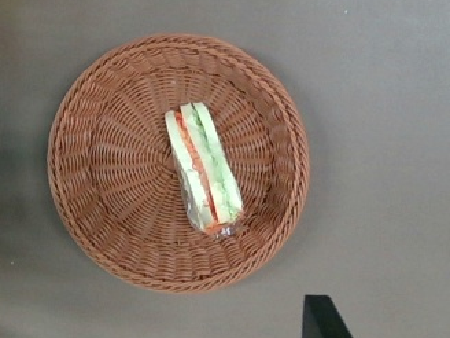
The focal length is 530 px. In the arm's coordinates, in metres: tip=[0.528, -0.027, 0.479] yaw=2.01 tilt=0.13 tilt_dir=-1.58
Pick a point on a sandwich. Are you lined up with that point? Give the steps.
Sandwich: at (205, 169)
Going straight down, the gripper lands at: (223, 132)
Gap right in the picture ≈ -0.018 m
Gap up in the picture ≈ -0.034 m
Picture right, in the arm's axes = (cos(yaw), sin(yaw)) = (cos(2.01), sin(2.01)) = (-0.425, 0.905)
Picture up, in the arm's axes = (-sin(yaw), cos(yaw)) = (-0.905, -0.425)
Move = gap right · picture right + gap up · picture up = -0.018 · (-0.425, 0.905) + (-0.034) · (-0.905, -0.425) = (0.038, -0.002) m
New position = tip + move = (0.528, -0.027) + (0.038, -0.002) = (0.566, -0.029) m
Distance to move = √(0.038² + (-0.002)²) = 0.038 m
Lined up (within 0.02 m)? 0.038 ≥ 0.02, so no
